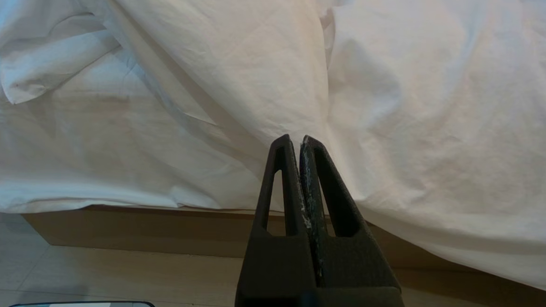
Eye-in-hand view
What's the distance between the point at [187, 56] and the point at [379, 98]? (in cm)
21.8
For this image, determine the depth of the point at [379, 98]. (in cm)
34.5
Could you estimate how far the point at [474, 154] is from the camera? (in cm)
34.6
